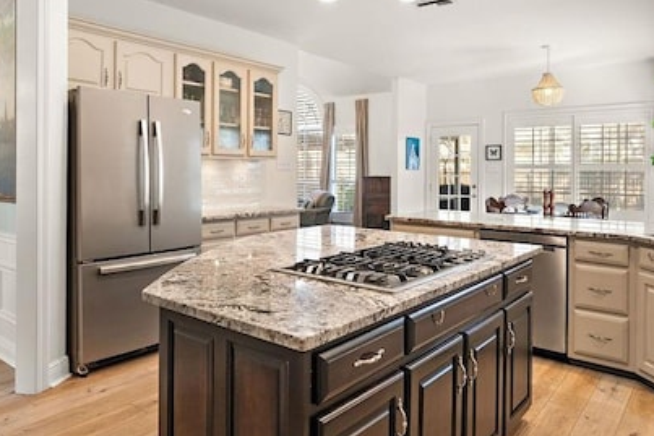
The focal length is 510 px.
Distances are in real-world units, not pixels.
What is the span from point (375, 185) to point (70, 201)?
6.35m

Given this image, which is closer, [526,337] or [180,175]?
[526,337]

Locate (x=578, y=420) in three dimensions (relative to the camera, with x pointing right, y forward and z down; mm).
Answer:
(1278, 2700, 1021)

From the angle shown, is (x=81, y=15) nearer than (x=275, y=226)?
Yes

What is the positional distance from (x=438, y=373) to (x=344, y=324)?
60 centimetres

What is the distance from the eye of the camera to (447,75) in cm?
751

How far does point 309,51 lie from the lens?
19.6 ft

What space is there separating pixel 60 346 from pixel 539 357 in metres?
3.09

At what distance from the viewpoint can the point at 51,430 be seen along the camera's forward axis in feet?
8.44

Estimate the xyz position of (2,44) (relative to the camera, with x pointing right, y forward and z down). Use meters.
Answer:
(-2.10, 3.26, -1.13)

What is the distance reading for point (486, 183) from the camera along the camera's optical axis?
7920 millimetres

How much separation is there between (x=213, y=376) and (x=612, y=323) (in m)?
2.72

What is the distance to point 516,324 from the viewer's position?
2.39m

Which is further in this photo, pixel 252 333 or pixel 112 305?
pixel 112 305

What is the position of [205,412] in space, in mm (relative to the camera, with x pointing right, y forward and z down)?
(-344, 1506, 545)

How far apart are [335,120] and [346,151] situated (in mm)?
655

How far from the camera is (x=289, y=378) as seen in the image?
1.29 metres

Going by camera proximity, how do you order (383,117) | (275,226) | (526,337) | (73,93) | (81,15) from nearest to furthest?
(526,337)
(73,93)
(81,15)
(275,226)
(383,117)

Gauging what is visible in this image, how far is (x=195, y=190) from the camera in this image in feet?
12.1

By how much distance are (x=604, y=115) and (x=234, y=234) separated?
5406 millimetres

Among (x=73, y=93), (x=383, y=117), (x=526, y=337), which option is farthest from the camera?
(x=383, y=117)

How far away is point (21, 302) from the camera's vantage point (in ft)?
9.87

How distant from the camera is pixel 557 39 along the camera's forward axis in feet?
17.7
